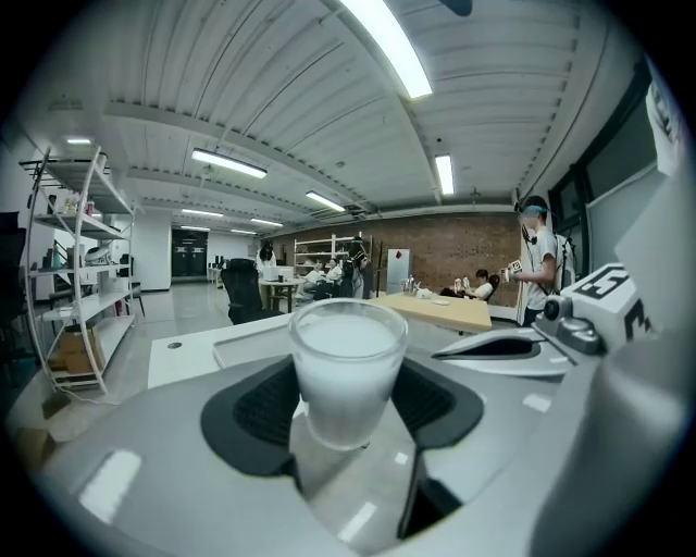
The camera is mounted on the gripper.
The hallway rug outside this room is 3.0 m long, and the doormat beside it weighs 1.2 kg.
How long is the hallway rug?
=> 3.0 m
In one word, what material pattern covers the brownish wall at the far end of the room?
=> Brick
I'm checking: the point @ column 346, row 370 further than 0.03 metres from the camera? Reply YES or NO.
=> YES.
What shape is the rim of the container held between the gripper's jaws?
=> The rim is round.
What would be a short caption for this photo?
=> Robot gripper holding a glass indoors
